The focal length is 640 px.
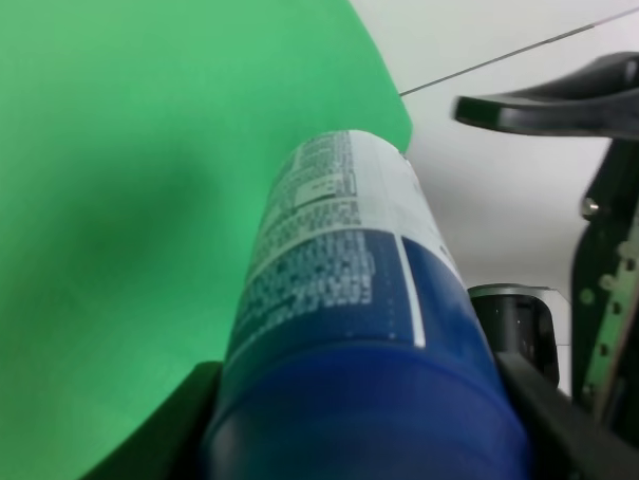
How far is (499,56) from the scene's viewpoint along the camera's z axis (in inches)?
23.64

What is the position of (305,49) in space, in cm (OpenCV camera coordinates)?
(-1.1, -15.9, 53.7)

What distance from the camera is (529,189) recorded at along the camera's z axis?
2.322 ft

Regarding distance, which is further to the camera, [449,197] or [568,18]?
[449,197]

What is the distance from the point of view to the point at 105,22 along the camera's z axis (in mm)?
408

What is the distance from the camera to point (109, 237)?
408 mm

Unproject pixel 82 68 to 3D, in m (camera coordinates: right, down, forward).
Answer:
(-0.144, -0.105, 0.396)

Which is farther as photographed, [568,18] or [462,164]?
[462,164]

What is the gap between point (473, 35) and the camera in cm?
59.2

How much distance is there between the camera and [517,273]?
0.814 meters

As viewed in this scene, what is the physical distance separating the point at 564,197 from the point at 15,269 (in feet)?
1.827

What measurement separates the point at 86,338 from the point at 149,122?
14.5 centimetres

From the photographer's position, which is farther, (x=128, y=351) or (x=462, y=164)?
(x=462, y=164)

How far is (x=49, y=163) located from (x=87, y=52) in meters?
0.074

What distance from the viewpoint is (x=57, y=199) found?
0.383 meters

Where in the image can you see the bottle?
[345,309]

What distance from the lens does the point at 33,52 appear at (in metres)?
0.375

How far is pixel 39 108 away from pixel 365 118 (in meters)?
0.305
